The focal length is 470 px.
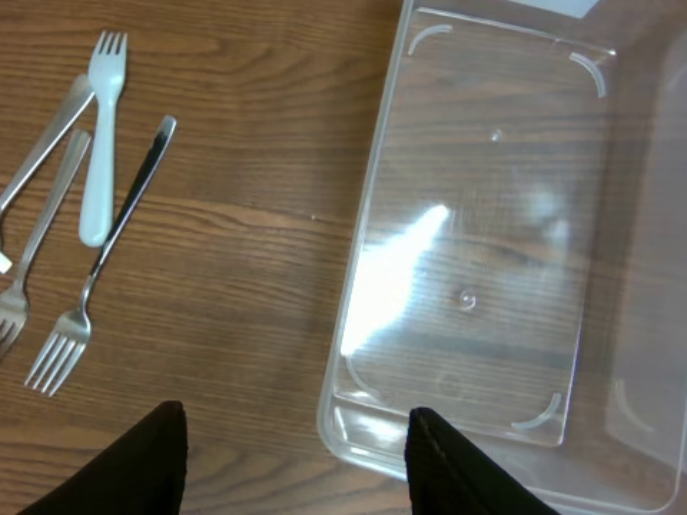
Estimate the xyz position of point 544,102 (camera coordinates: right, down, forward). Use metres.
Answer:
(0.145, -0.113, 0.353)

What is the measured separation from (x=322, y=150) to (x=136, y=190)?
0.434 ft

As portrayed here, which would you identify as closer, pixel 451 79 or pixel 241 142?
pixel 241 142

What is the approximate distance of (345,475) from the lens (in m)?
0.300

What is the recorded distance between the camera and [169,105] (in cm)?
32.1

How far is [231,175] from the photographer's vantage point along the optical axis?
1.047 feet

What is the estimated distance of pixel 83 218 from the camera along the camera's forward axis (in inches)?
11.81

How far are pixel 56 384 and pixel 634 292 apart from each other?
39.6cm

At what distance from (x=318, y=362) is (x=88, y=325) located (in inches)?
6.12

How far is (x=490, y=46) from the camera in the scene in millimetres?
354

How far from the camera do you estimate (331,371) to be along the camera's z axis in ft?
1.006

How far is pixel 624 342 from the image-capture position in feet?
1.095

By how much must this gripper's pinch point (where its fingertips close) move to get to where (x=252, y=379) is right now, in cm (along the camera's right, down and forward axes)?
(-5.0, 4.7, 20.7)

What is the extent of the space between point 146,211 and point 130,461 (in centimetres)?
27.2

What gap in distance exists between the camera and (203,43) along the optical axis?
1.084 ft

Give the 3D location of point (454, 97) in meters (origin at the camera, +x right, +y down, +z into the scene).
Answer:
(0.079, -0.116, 0.345)

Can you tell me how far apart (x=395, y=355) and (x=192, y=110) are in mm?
221

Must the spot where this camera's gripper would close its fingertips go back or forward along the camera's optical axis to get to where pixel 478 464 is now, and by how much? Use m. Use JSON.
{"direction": "back", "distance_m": 0.024}

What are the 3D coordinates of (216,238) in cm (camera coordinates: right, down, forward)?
(-8.7, -1.3, 31.2)

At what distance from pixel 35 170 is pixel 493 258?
32.4 cm

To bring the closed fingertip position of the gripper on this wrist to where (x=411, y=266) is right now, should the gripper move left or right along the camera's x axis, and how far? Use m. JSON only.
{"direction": "right", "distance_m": 0.056}

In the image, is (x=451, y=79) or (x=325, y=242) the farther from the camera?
(x=451, y=79)

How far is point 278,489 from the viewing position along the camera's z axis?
294mm

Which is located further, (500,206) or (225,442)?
(500,206)

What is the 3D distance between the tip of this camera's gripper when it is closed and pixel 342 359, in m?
0.219
